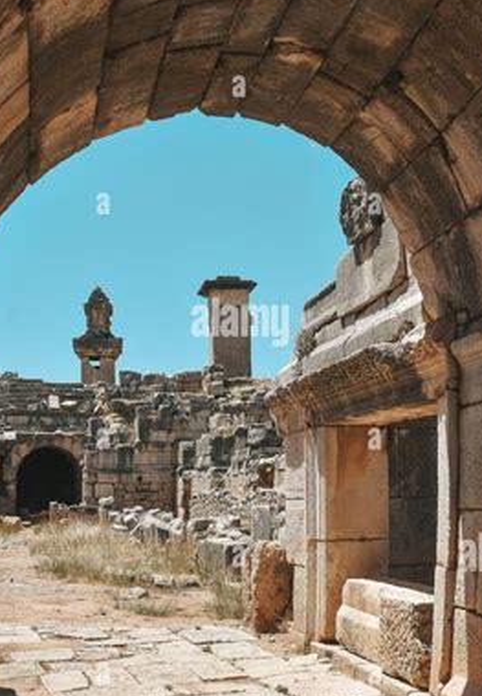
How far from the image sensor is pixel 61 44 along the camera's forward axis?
4339mm

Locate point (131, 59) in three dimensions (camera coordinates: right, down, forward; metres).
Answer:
(-0.56, -1.48, 5.00)

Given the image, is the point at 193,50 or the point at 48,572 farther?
the point at 48,572

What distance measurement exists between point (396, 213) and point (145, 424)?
15635 mm

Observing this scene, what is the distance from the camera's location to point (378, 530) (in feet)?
26.5

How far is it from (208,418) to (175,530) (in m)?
5.95

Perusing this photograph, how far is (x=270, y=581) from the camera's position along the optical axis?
29.2 feet

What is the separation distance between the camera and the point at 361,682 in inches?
271

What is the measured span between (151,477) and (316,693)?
48.7 feet

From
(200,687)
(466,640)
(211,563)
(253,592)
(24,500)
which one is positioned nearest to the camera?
(466,640)

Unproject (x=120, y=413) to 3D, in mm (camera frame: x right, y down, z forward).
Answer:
(-2925, 1576, 23442)

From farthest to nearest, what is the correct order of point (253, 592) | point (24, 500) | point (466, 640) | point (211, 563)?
point (24, 500)
point (211, 563)
point (253, 592)
point (466, 640)

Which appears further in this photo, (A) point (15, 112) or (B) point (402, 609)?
(B) point (402, 609)

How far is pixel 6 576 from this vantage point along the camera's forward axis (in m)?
13.6

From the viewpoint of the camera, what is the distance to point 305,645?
811 cm

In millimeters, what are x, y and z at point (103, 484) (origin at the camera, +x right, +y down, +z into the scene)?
(-3045, 3027, 21448)

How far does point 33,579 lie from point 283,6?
10292 mm

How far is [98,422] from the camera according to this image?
76.8ft

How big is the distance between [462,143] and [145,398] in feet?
70.0

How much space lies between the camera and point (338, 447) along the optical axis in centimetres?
806

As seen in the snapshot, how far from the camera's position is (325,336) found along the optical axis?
28.9ft

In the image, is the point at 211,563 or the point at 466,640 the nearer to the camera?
the point at 466,640

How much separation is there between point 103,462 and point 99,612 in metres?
11.0
